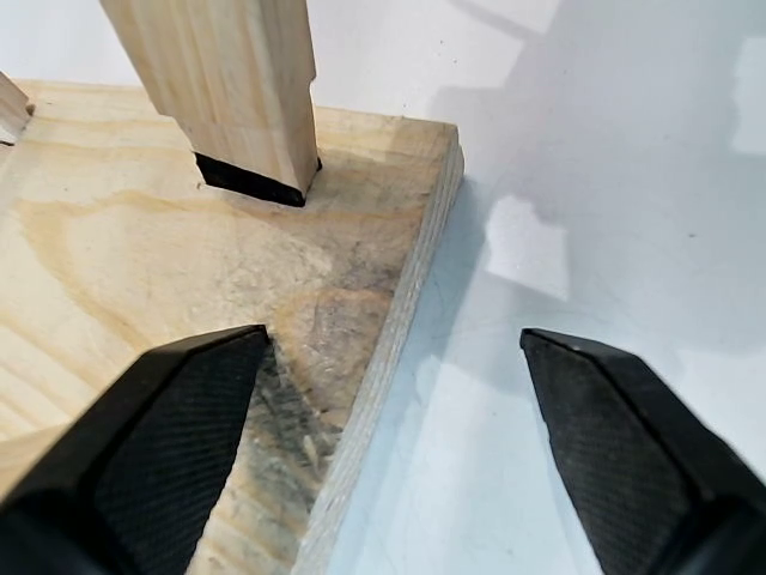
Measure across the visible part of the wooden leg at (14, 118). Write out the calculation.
Real size ~ 2.2 cm
Endpoints: (14, 85), (14, 143)
Size in the image = 143 - 85 = 58 px
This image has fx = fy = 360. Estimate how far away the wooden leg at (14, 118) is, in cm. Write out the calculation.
Distance = focal length * real size / size in the image = 360 * 2.2 / 58 = 13.7 cm
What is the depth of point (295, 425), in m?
0.088
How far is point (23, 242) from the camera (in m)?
0.128
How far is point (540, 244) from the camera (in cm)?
12.0
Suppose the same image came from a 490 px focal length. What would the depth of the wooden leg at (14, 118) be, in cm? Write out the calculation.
Distance = focal length * real size / size in the image = 490 * 2.2 / 58 = 18.6 cm
